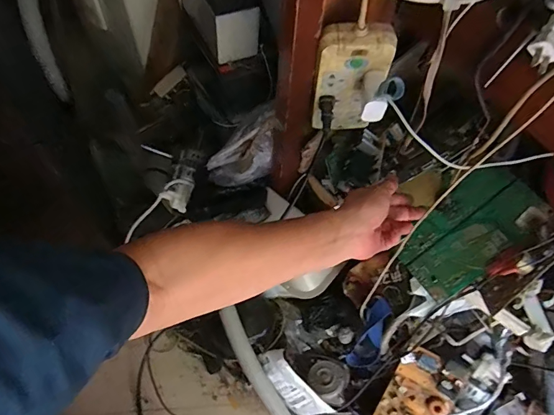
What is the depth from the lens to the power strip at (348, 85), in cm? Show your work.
Edges: (353, 22), (353, 128)
Real size across the line of sight ≈ 13.8 cm
Size in the image = 128 − 22 = 106 px
Focal length ≈ 420 px
Distance = focal length × real size / size in the image = 420 × 13.8 / 106 = 54.7 cm
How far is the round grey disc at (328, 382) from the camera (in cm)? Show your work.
Edges: (307, 379), (349, 379)
Real size across the line of sight ≈ 8.7 cm
Size in the image = 349 − 307 = 42 px
Distance = focal length × real size / size in the image = 420 × 8.7 / 42 = 87.0 cm
